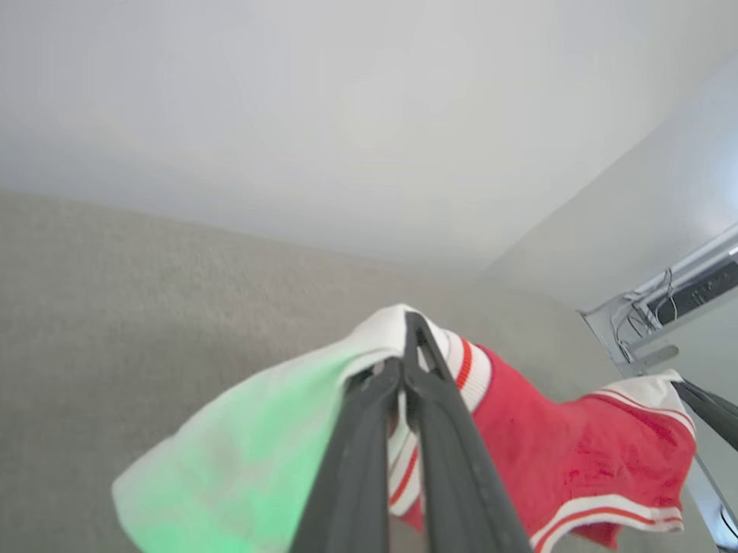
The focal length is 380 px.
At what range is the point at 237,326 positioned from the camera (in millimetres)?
265

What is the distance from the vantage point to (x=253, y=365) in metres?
0.254

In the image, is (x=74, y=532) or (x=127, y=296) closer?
(x=74, y=532)

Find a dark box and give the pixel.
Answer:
(702, 288)

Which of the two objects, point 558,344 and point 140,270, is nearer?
point 140,270

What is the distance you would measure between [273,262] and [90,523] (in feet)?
0.633

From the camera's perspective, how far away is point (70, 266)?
0.768 feet

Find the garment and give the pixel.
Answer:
(564,454)

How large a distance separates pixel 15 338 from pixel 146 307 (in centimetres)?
6.1

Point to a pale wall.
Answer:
[371, 115]

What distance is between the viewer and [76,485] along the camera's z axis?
6.97 inches

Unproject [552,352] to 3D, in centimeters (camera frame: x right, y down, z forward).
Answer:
(25.0, 10.5, 50.4)

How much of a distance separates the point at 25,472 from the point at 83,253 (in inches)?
4.96

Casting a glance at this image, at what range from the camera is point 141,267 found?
0.256 m

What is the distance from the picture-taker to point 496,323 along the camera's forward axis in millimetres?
454

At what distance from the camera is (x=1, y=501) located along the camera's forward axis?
16.1 cm

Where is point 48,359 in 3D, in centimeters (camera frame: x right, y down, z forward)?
(-16.1, 4.2, 20.0)

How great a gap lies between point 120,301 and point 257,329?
82mm

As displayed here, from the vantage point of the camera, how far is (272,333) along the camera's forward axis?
0.906ft
